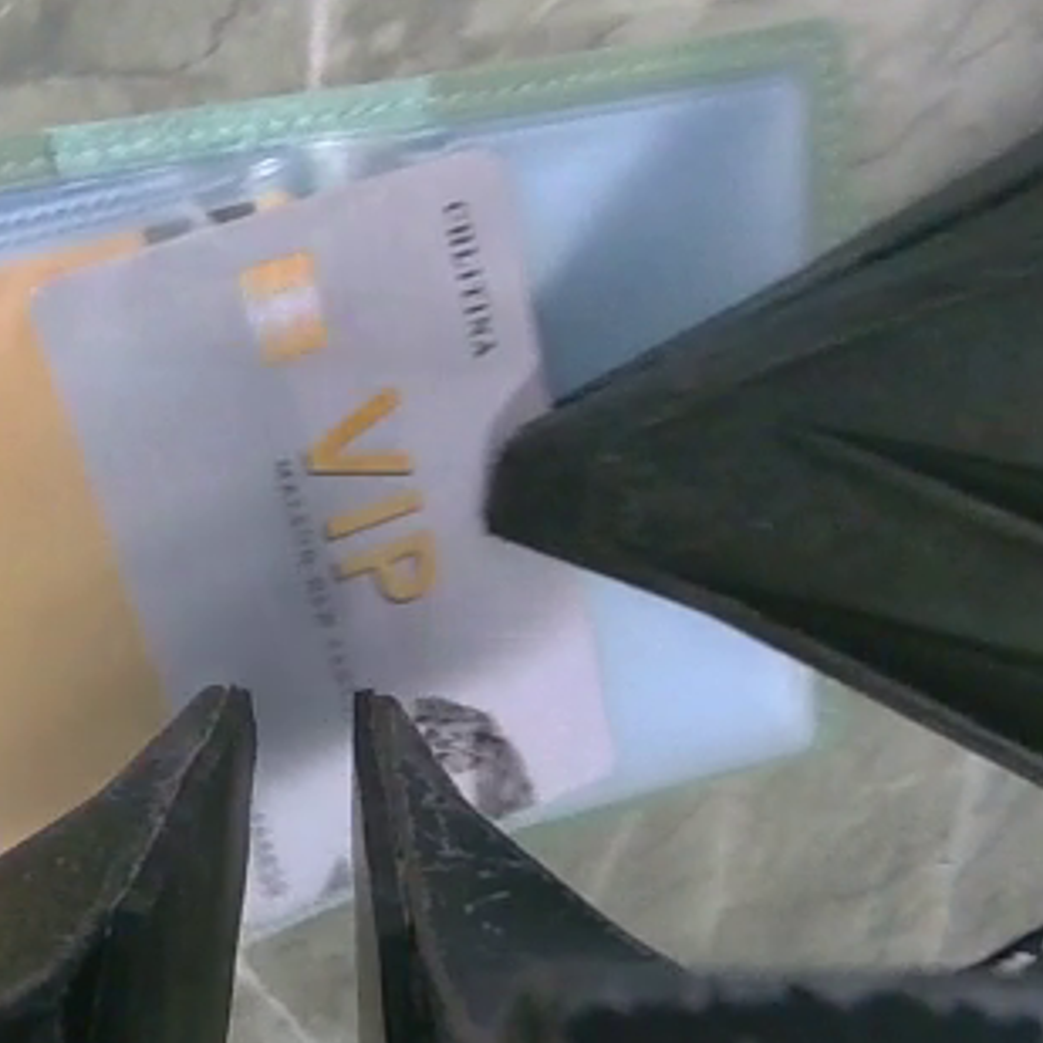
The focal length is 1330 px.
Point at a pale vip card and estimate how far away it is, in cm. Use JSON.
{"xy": [291, 386], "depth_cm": 15.4}
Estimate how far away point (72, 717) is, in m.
0.159
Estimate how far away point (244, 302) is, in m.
0.150
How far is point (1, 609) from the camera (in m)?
0.152
